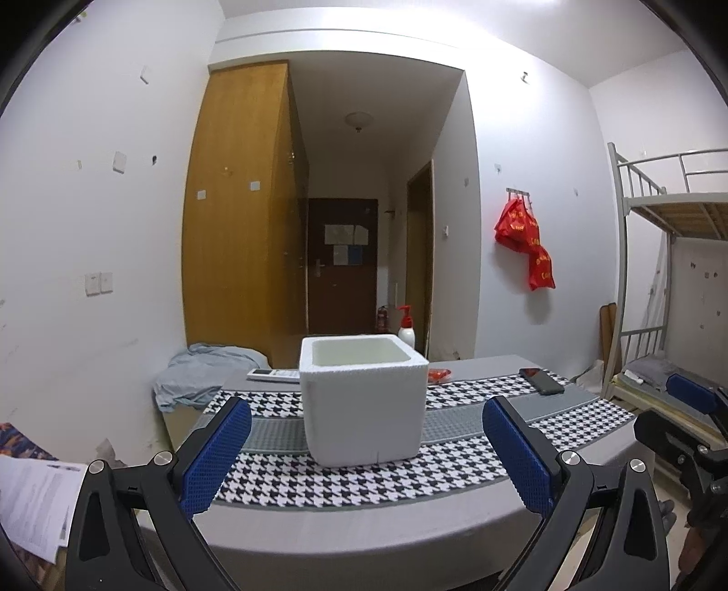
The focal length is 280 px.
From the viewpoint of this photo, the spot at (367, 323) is 431.5 centimetres away.
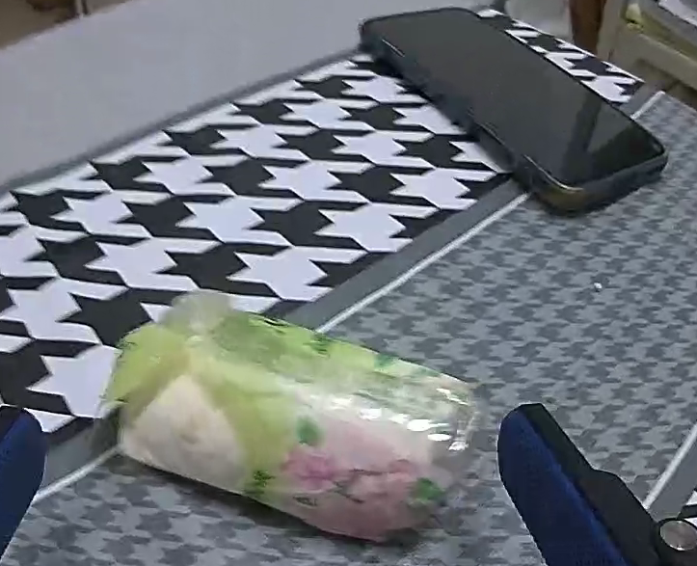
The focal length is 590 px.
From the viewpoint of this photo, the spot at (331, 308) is 18.0 centimetres away.
